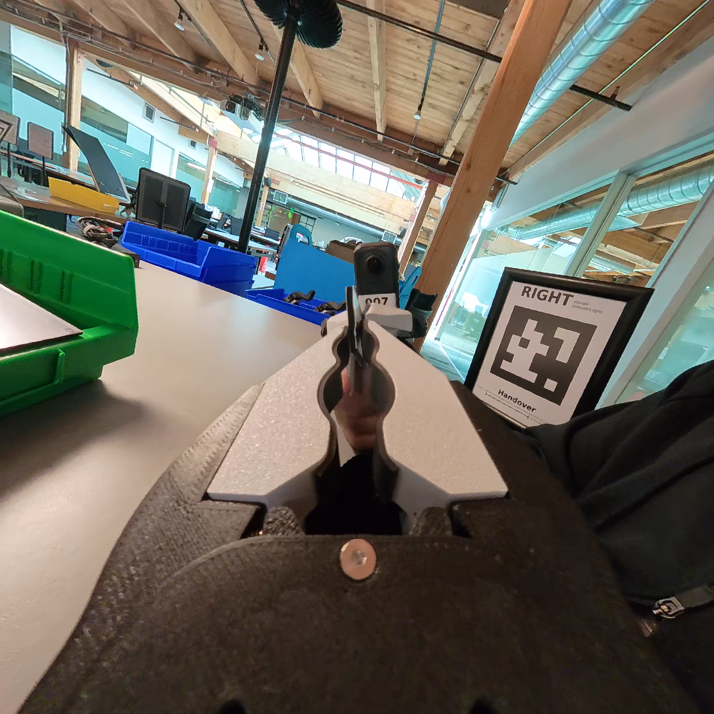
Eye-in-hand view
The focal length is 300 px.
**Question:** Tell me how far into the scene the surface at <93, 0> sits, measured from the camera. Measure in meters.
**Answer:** The depth is 4.404m.

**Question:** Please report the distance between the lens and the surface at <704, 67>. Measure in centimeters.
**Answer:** The surface at <704, 67> sits about 197.2cm away.

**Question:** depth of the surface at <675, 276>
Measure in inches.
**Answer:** About 65.4in.

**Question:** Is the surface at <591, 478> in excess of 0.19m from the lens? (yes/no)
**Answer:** Yes.

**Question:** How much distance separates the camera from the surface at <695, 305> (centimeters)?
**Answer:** It's roughly 160.7cm from the lens.

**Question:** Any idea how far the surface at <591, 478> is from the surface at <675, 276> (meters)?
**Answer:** 2.087m

